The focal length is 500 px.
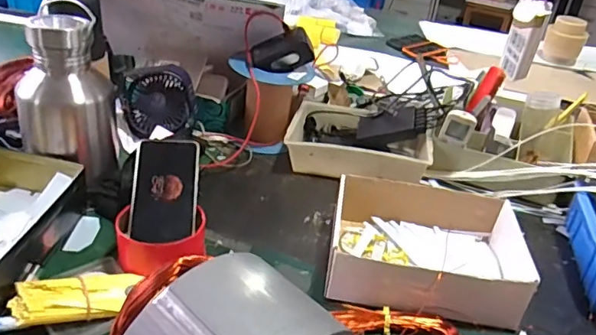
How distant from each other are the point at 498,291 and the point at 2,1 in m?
1.41

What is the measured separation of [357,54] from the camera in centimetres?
126.3

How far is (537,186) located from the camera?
2.655 ft

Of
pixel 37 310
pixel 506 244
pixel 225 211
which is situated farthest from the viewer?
pixel 225 211

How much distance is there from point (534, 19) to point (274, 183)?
1.829 feet

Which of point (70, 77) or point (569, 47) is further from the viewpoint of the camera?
point (569, 47)

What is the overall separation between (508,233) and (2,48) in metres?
1.22

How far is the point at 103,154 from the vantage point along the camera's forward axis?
29.02 inches

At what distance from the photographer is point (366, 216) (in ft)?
2.42

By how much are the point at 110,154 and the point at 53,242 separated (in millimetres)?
168

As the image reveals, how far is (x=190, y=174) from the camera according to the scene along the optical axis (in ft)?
2.15

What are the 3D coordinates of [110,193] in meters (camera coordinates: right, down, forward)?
(-0.268, 0.037, 0.731)

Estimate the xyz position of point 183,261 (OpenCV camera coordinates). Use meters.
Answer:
(-0.087, 0.072, 0.387)

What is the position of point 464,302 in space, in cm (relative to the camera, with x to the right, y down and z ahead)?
(19.3, 15.7, 57.8)

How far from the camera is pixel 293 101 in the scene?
0.94 m

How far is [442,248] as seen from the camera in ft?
2.34

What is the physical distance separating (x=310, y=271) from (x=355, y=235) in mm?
96

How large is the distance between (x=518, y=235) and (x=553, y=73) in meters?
1.00

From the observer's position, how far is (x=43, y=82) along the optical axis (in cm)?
68.6

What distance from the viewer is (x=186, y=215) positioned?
2.073 feet

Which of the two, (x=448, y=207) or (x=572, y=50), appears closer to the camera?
(x=448, y=207)

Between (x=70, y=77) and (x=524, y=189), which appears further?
(x=524, y=189)

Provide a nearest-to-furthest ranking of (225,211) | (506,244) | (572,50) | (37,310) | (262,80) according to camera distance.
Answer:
(37,310)
(506,244)
(225,211)
(262,80)
(572,50)
